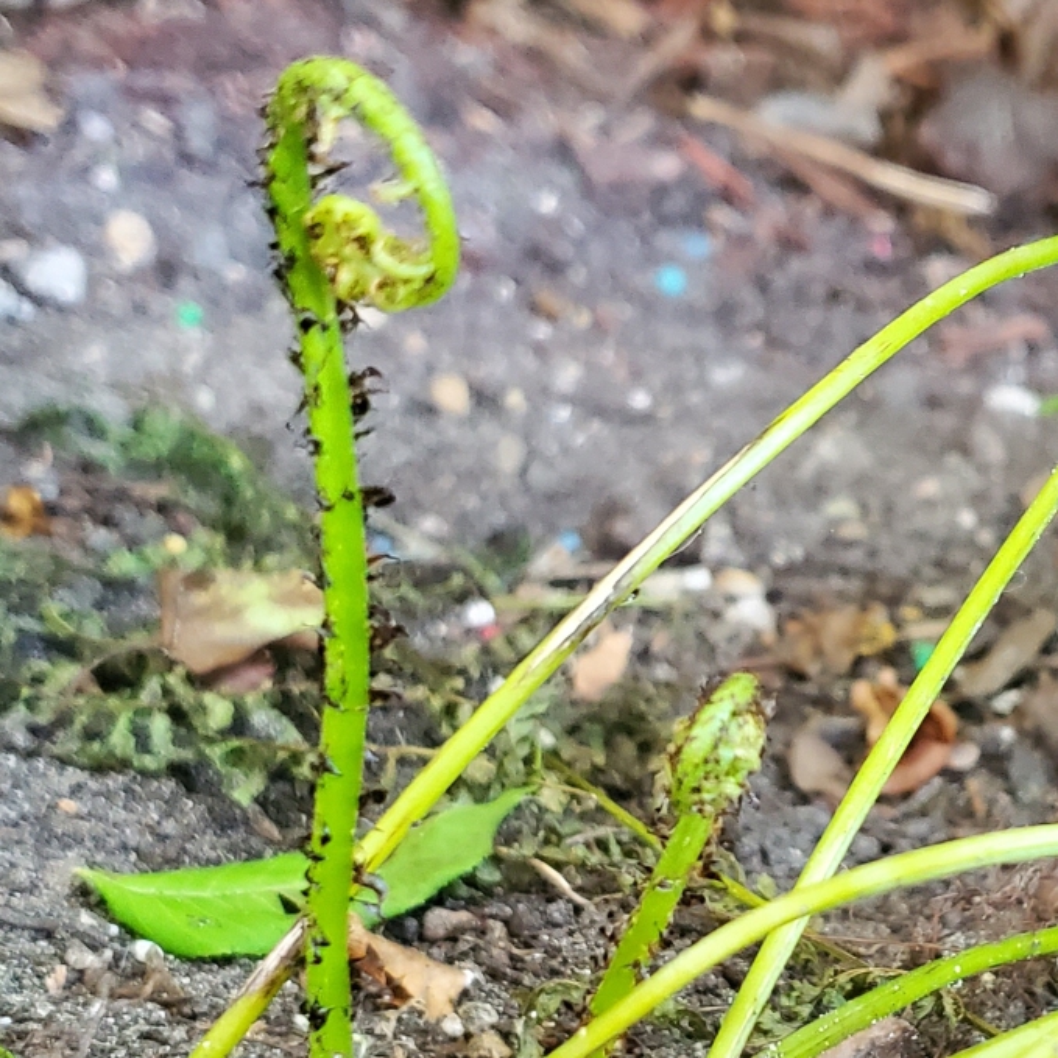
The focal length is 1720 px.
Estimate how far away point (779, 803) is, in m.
0.176
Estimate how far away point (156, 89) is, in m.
0.245
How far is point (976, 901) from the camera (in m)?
0.156
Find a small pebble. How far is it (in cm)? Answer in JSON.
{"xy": [55, 275], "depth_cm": 22.3}
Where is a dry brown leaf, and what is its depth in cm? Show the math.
Location: (232, 614)
Endpoints: (162, 625), (321, 600)
Apparent span = √((321 - 162)² + (625 - 600)²) = 161 px
Real span ≈ 1.6 cm
Depth = focal length · real span / apparent span = 1720 · 1.6 / 161 = 17.1 cm
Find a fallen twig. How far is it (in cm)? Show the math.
Location: (849, 161)
Endpoints: (687, 102), (993, 211)
Apparent span = √((993 - 687)² + (211 - 102)²) = 325 px
Real span ≈ 5.2 cm
Depth = focal length · real span / apparent span = 1720 · 5.2 / 325 = 27.5 cm
